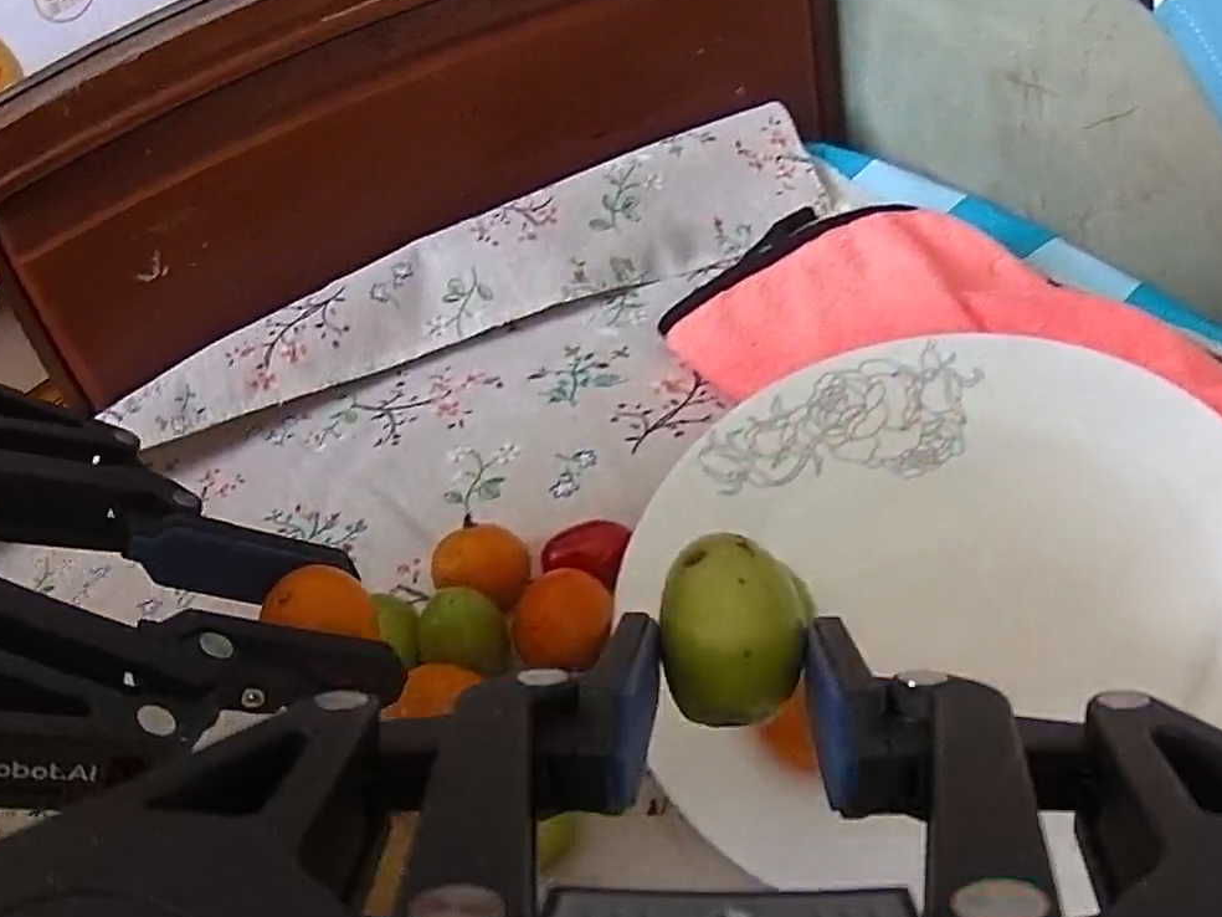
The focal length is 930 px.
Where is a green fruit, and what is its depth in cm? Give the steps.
Pixel: (732, 631)
Edge pixels: (709, 726), (751, 541)
Size in the image = √((751 − 709)² + (726 − 541)²) = 190 px
Actual size ≈ 3.0 cm
Distance from the camera = focal length × actual size / size in the image = 930 × 3.0 / 190 = 14.7 cm
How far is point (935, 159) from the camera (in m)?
0.49
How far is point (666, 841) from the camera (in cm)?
22.0
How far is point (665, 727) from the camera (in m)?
0.23
